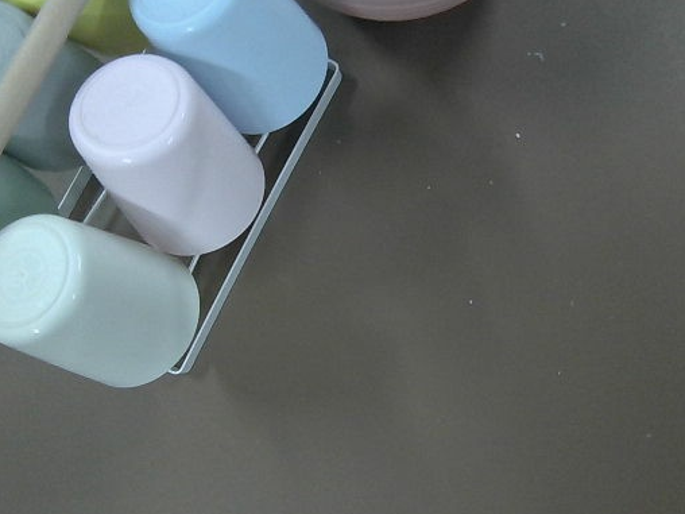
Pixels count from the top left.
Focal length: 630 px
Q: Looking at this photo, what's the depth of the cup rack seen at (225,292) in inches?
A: 16.2 inches.
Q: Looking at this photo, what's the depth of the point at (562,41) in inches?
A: 15.9 inches.
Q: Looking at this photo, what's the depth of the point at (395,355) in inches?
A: 15.4 inches.
